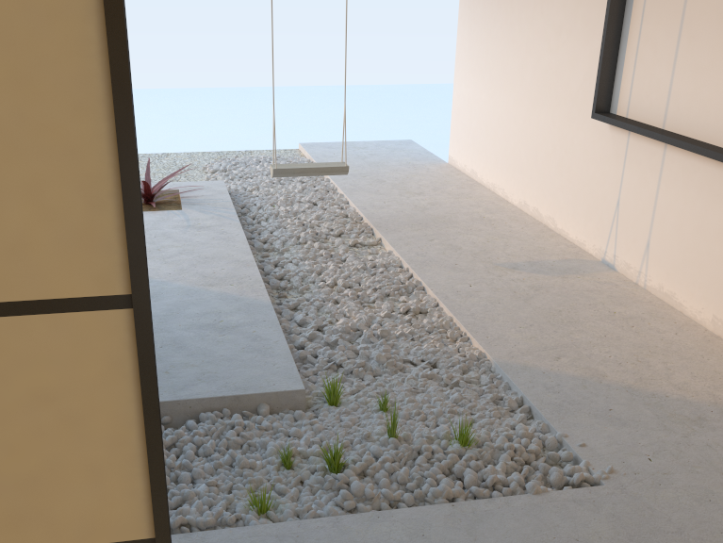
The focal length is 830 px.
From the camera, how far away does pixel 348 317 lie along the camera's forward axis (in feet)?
13.0

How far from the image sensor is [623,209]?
4.48 m

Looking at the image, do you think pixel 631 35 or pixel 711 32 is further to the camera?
pixel 631 35

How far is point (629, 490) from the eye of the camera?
2569 millimetres

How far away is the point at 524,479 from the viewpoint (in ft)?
8.87

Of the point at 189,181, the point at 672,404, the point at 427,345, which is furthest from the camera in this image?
the point at 189,181

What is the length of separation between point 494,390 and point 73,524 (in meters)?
2.61

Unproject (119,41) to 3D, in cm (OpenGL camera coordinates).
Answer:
(-18, 17, -64)

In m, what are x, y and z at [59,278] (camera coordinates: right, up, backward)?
(-0.26, -0.01, -0.70)

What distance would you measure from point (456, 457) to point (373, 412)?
460 mm

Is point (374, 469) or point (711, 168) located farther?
point (711, 168)

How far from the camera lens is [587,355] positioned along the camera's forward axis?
351cm

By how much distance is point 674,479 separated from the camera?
264 cm

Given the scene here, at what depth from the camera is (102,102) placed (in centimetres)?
66

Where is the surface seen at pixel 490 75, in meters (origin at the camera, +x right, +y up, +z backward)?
(0.92, 1.38, -6.14)

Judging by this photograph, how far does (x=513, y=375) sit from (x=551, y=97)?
2.47 m

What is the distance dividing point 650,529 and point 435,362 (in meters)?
1.27

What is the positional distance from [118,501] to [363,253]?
4.14 m

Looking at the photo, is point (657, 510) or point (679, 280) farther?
point (679, 280)

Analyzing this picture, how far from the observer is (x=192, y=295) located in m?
3.90

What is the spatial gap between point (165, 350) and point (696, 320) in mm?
2405

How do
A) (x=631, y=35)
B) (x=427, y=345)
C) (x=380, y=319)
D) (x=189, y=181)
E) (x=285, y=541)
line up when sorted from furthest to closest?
(x=189, y=181)
(x=631, y=35)
(x=380, y=319)
(x=427, y=345)
(x=285, y=541)

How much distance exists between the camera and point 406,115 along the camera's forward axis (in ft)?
45.5
